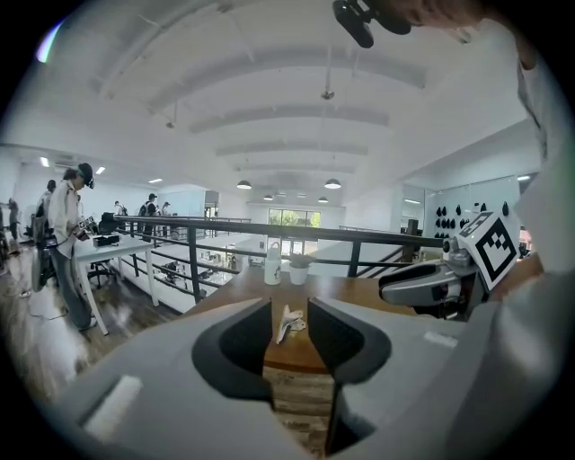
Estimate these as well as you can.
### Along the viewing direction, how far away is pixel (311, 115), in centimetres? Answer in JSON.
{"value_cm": 265.0}

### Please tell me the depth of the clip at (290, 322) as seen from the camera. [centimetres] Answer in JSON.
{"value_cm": 37.5}

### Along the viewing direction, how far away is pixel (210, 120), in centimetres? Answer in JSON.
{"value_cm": 274.0}

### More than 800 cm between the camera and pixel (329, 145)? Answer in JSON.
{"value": false}

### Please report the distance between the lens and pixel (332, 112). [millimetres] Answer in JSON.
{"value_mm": 2474}

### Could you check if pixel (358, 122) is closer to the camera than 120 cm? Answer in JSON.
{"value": false}

